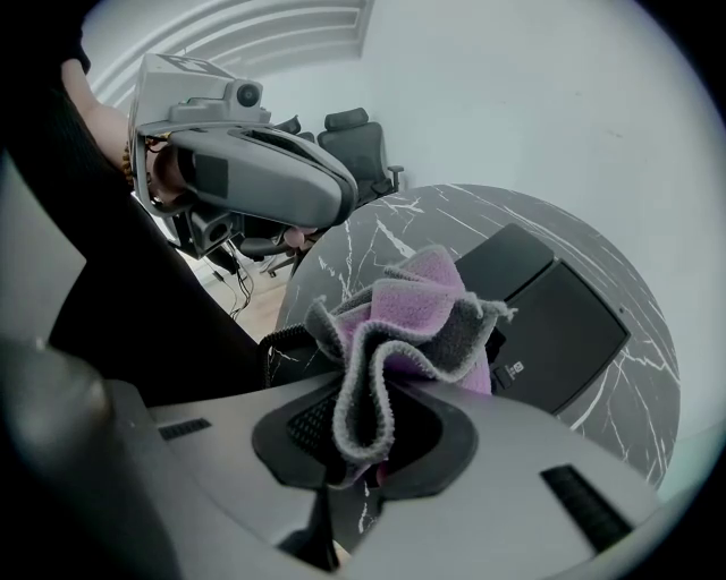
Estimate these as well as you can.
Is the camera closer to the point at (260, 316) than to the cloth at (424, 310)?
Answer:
No.
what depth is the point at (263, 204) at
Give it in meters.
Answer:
0.064 m.
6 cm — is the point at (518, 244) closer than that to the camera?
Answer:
No.
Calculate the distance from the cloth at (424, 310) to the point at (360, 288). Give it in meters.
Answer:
I get 0.138 m.
